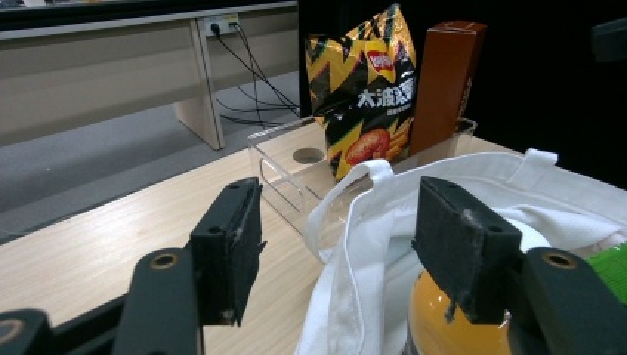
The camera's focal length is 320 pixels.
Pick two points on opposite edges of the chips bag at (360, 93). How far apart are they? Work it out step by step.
Physical span ≈ 13.3 cm
Edges: (312, 109), (416, 76)
Span in the image = √((416 − 312)² + (109 − 76)²) = 109 px
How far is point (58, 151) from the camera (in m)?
1.782
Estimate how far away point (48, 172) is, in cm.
161.2
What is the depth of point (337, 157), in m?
0.408
